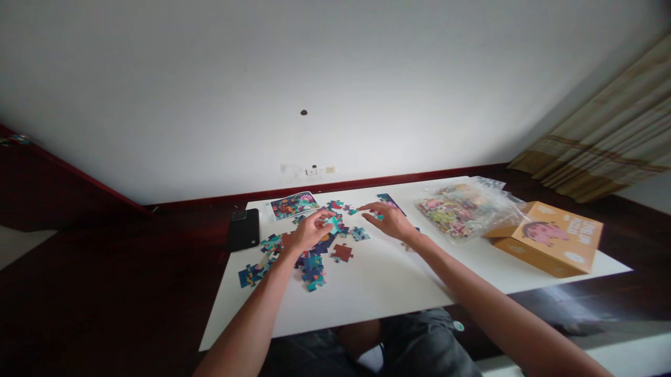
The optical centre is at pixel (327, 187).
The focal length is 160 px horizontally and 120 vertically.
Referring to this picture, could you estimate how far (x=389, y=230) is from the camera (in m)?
0.377

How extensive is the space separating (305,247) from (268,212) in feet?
0.853

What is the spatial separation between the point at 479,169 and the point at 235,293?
2408 mm

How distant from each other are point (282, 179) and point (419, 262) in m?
1.356

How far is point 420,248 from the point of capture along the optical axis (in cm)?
34.4

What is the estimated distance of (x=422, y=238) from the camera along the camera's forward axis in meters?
0.355

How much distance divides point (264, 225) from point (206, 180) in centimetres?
137.2

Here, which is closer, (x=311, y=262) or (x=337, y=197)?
(x=311, y=262)

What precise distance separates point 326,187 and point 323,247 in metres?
1.259

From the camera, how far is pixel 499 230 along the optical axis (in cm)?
40.8

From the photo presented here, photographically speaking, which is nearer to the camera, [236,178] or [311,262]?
[311,262]

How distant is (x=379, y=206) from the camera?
41.0cm

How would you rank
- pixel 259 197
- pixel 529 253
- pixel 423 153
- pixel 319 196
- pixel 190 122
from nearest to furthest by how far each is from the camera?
1. pixel 529 253
2. pixel 319 196
3. pixel 190 122
4. pixel 423 153
5. pixel 259 197

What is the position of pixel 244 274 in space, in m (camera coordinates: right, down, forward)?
(-0.199, 0.278, 0.391)

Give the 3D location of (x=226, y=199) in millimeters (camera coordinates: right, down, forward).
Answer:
(-1201, 188, 1942)

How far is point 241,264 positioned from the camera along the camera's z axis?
0.412 metres

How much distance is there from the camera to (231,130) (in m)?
1.203

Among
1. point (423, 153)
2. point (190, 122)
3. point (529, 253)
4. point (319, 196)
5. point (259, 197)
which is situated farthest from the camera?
point (259, 197)

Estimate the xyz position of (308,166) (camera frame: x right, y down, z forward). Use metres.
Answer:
(-0.157, -0.251, 1.427)

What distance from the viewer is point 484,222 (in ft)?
1.403

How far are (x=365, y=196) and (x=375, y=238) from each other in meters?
0.207

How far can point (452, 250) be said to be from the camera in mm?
424

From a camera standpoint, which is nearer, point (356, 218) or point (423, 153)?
point (356, 218)
